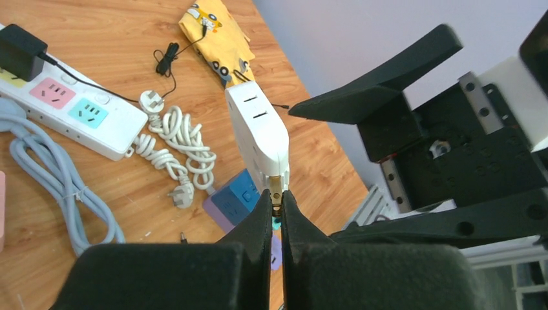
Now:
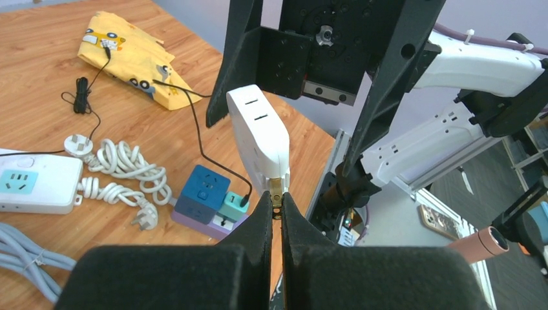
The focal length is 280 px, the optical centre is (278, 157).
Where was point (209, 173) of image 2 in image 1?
hidden
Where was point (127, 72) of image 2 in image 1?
[214, 53]
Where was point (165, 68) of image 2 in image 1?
[245, 63]
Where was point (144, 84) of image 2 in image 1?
[224, 70]
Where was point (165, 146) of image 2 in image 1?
[220, 134]
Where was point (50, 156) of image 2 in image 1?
[123, 101]
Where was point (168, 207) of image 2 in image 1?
[203, 194]
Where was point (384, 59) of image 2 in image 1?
moved
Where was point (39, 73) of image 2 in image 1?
[140, 25]
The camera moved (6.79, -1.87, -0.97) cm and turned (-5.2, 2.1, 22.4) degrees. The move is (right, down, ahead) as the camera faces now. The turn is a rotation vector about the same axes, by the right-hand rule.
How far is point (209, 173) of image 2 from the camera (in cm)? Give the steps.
Same point in image 1: hidden, so can't triangulate
Depth by eye ≈ 42.4 cm
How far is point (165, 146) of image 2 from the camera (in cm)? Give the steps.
Same point in image 1: (220, 134)
Lens distortion: small
With the camera's turn undone = (220, 134) rotated by (5.2, -2.1, -22.4) degrees = (200, 135)
Shift in x = 200 - 165 = 35 px
Pixels from centre = 200 - 278 = -78 px
Depth = (focal length × move right - pixels from centre × move ahead) / shift = (280 × 6.79 - (-78) × (-0.97)) / 35 = (1901.2 - 75.66) / 35 = 1825.54 / 35 = 52.2 cm
